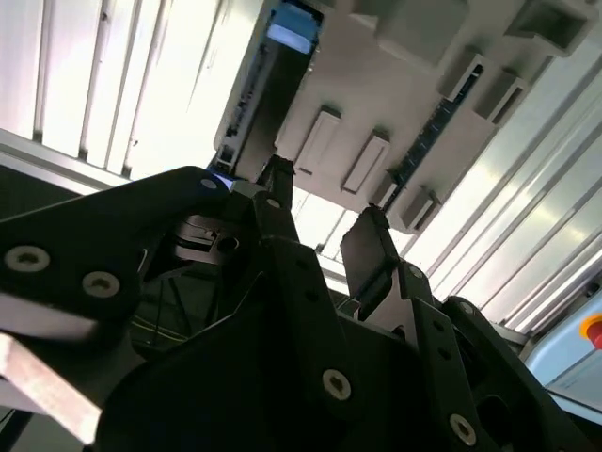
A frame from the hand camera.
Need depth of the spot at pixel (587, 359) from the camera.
41.0 cm.
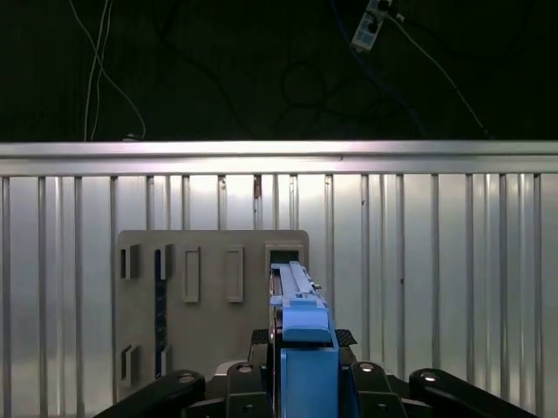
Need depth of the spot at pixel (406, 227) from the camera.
38.7 cm.
